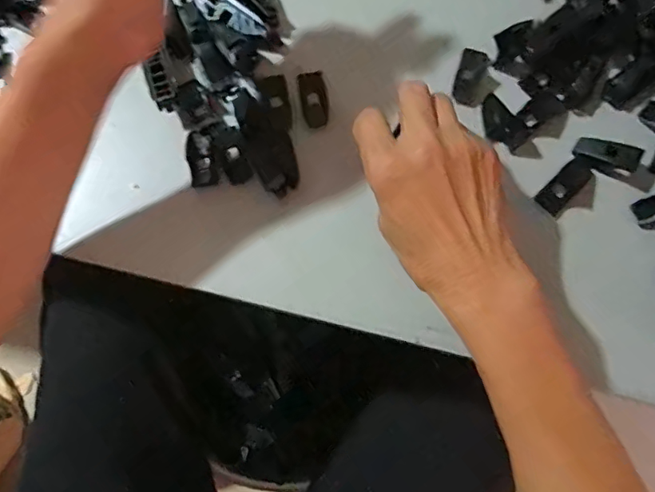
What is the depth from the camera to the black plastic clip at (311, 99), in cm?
37.6
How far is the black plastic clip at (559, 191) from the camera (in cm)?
35.3
